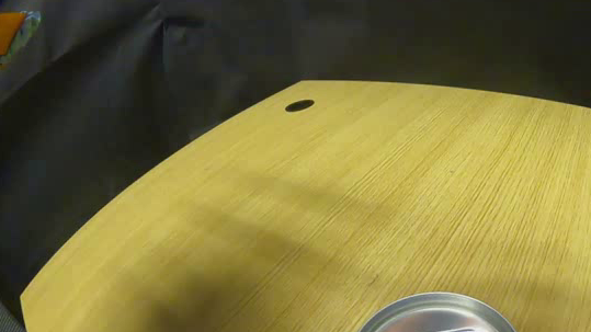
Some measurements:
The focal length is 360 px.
Give the depth of the spot at pixel column 206, row 117 relative to the camera. In m, please.
0.869 metres
How far does the camera sit from the spot at pixel column 317, row 236? In m, please.
0.320 metres
Note to self: check how much farther the spot at pixel column 339, row 52 is from the camera than the spot at pixel column 422, row 54. In m, please.
0.128 metres
Find the distance between the spot at pixel column 357, row 141 and the camera. In m, please.
0.466 metres
Which is closer: the spot at pixel column 522, row 169, the spot at pixel column 521, row 244?
the spot at pixel column 521, row 244
If you stretched a string from the spot at pixel column 422, row 54 straight to the spot at pixel column 339, row 52, how long would it be? In m, please.
0.186 metres
what's the real distance the spot at pixel column 522, row 169 to the spot at pixel column 357, row 141
In m, please.
0.217 metres
Based on this photo, what's the distance between the spot at pixel column 206, row 117 and the spot at pixel column 317, row 236? In m, please.
0.639 metres
